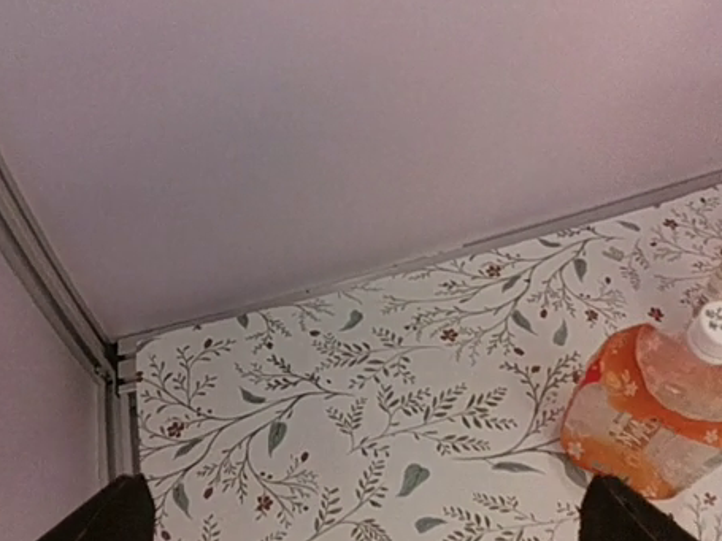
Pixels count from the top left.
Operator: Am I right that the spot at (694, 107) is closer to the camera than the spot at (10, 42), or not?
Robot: No
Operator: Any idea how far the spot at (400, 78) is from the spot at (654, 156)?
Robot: 362 millimetres
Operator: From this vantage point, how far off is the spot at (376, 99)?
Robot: 424 millimetres
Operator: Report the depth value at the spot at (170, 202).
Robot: 434 millimetres
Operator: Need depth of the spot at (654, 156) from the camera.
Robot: 578 millimetres
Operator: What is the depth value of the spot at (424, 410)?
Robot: 444 millimetres
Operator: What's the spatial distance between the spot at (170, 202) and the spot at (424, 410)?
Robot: 275 millimetres
